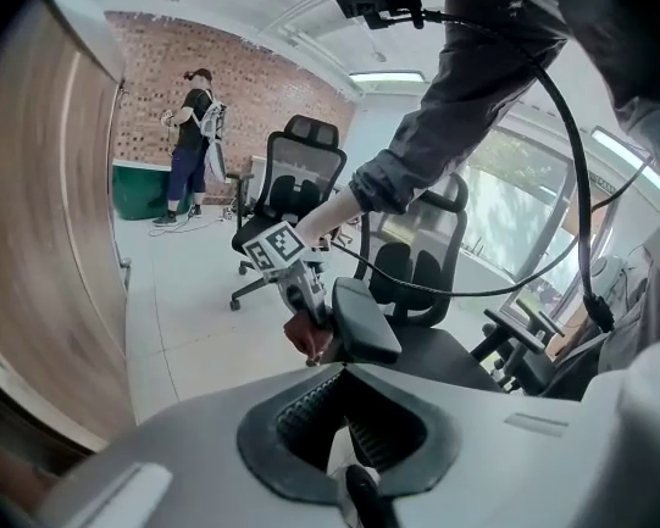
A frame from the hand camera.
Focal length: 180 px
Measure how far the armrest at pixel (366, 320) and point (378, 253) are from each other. About 15.5 in.
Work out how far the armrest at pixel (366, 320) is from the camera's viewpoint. About 10.7 in.
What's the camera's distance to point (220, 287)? About 45.0 in.
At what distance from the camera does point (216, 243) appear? About 63.3 in.
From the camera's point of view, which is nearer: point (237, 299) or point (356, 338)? Point (356, 338).
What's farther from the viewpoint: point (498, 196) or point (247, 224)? Point (498, 196).
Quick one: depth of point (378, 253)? About 24.7 in.
